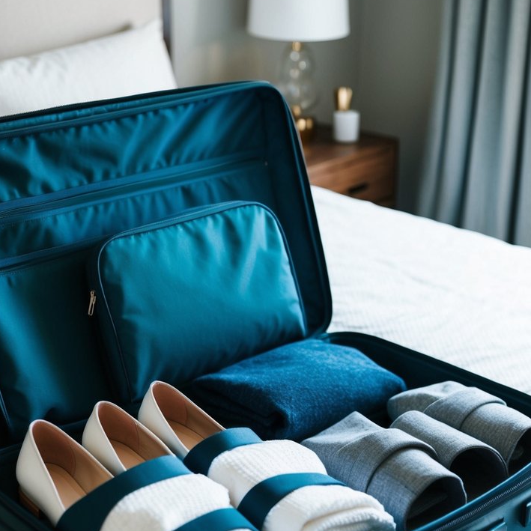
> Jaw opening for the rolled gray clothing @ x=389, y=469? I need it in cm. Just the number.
9.4
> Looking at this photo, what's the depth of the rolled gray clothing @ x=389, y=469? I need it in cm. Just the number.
189.4
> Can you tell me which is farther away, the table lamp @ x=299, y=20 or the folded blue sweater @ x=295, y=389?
table lamp
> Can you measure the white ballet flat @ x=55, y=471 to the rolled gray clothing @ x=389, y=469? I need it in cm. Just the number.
44.8
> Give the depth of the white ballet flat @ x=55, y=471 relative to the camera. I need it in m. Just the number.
1.949
